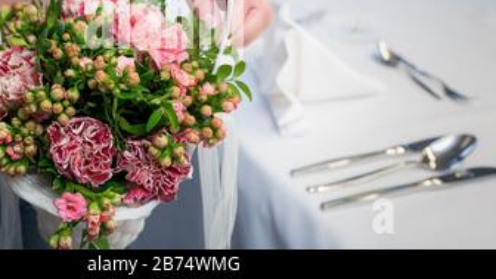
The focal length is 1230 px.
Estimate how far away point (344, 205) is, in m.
1.14
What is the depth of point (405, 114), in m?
1.30
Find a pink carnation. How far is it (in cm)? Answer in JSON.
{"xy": [3, 84], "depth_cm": 98.4}
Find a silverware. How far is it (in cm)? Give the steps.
Location: (428, 161)
Opposite edges: (307, 191), (476, 143)
Apparent size = √((476 − 307)² + (191 − 143)²) = 176 px
True size ≈ 17.2 cm
Distance = focal length × true size ÷ apparent size = 1230 × 17.2 ÷ 176 = 120.2 cm
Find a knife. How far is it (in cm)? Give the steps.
Location: (365, 157)
Opposite edges: (290, 173), (439, 138)
Apparent size = √((439 − 290)² + (173 − 138)²) = 153 px
True size ≈ 15.1 cm
Distance = focal length × true size ÷ apparent size = 1230 × 15.1 ÷ 153 = 121.4 cm
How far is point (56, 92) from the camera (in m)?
0.96
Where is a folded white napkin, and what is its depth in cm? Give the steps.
Location: (303, 74)
Opposite edges: (260, 50), (374, 95)
Apparent size = √((374 − 260)² + (95 − 50)²) = 123 px
True size ≈ 13.1 cm
Distance = focal length × true size ÷ apparent size = 1230 × 13.1 ÷ 123 = 131.0 cm
